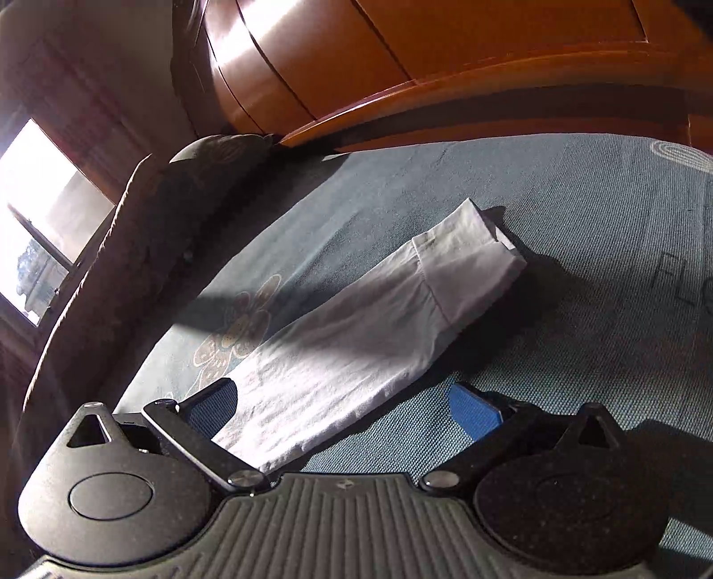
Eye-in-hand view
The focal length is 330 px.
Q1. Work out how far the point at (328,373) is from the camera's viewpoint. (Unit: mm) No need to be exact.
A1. About 210 mm.

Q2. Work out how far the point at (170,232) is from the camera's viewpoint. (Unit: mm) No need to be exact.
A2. About 679 mm.

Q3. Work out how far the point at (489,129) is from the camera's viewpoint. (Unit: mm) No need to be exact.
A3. About 259 mm.

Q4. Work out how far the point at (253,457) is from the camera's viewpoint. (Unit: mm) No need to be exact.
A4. About 204 mm.

